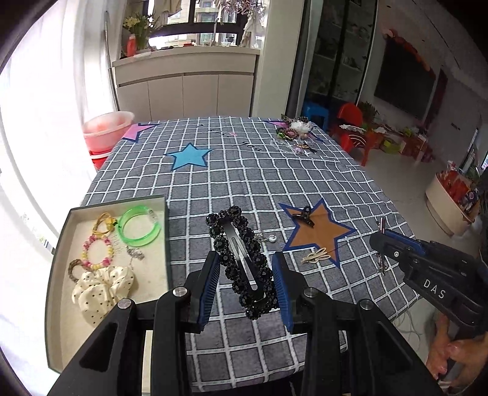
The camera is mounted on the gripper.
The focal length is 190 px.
(1) How much jaw opening does the black beaded hair clip located at (x=258, y=298) require? Round it. Say it as you would aloud.
Solution: One inch
(2) Quick one: depth of the pink tub located at (x=104, y=131)? Round it. Say it as you would aloud.
Solution: Thirty inches
